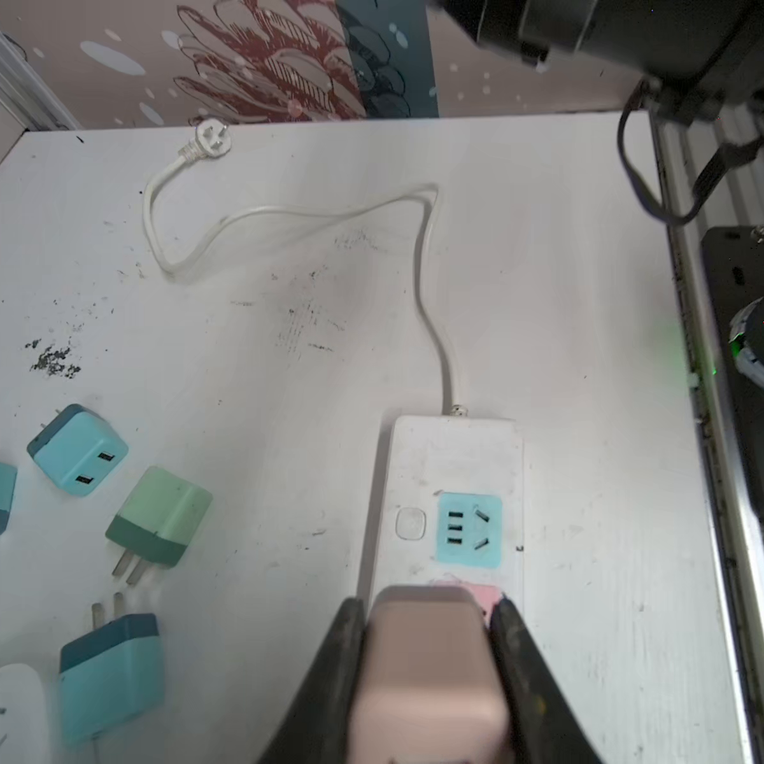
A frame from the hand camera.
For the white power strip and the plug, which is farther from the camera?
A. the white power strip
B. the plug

A

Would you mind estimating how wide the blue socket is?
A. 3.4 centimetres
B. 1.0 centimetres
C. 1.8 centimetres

A

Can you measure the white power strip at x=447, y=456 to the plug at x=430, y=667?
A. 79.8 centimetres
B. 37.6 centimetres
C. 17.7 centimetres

C

